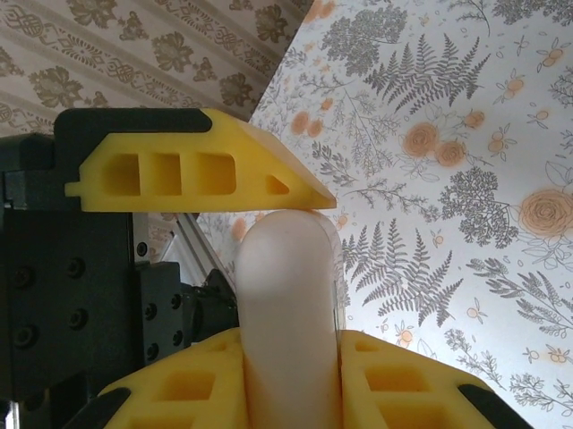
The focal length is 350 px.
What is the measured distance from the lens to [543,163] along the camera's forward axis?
11.62 inches

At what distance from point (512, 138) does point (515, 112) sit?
27mm

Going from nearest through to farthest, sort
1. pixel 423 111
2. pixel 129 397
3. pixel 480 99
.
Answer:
pixel 129 397 → pixel 480 99 → pixel 423 111

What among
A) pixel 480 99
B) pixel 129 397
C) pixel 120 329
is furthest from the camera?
pixel 480 99

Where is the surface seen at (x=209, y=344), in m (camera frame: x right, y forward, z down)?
(-0.019, 0.082, 0.031)

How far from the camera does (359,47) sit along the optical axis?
0.497 metres

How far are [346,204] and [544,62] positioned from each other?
0.239 meters

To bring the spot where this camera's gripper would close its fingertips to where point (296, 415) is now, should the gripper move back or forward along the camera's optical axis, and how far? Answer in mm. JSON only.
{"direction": "back", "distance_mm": 22}

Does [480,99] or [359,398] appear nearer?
[359,398]

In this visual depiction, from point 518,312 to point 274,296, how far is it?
290mm

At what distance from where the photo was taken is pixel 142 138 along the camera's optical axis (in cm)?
8.6

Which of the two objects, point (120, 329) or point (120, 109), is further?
point (120, 329)

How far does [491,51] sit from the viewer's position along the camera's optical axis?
0.354m

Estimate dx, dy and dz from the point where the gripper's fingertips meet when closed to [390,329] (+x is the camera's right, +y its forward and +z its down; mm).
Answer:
(103, 263, 82)

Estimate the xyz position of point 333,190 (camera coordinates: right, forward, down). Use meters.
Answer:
(0.059, 0.463, -0.031)

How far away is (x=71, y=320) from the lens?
0.345 feet

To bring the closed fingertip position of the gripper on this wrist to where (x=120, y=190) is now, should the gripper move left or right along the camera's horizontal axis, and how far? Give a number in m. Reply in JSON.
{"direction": "left", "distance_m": 0.044}

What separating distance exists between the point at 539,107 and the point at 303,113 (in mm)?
322

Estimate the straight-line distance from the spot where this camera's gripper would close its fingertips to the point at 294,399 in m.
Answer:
0.022

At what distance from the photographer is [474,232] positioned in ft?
1.055

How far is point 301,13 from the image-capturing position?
2.256ft

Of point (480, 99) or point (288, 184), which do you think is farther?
point (480, 99)

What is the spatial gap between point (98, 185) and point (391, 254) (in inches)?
13.17

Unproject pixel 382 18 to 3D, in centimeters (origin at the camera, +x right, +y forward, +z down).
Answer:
(12.9, 47.8, -27.1)

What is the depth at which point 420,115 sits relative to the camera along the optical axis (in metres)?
0.395

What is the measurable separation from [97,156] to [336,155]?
40.9 cm

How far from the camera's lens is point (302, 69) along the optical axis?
584mm
